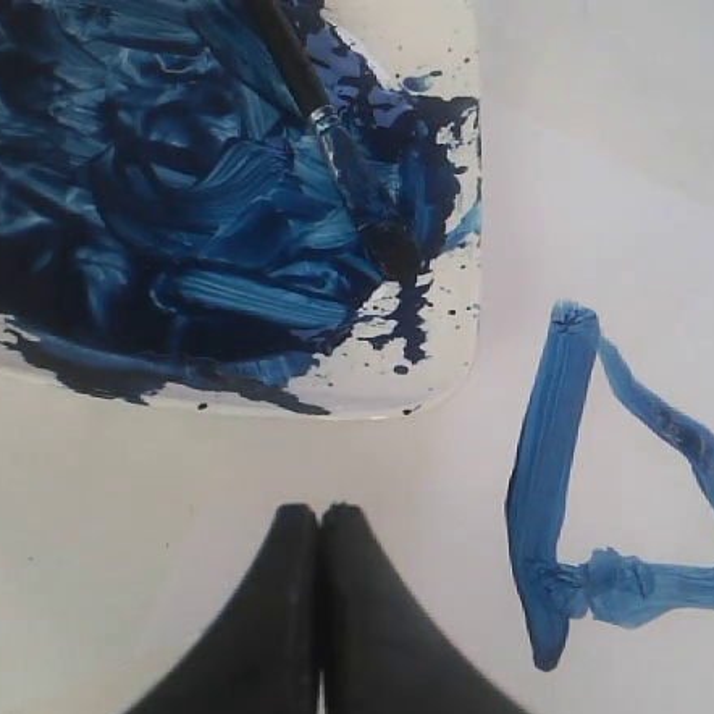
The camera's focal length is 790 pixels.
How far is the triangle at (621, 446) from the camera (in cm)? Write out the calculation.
Actual size ≈ 12.2 cm
Endpoints: (592, 310), (658, 617)
Size in the image = √((658 − 592)² + (617 − 310)²) = 314 px
Depth = focal length × actual size / size in the image = 790 × 12.2 / 314 = 30.7 cm
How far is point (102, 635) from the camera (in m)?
0.233
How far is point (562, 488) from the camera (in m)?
0.293
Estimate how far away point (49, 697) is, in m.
0.222
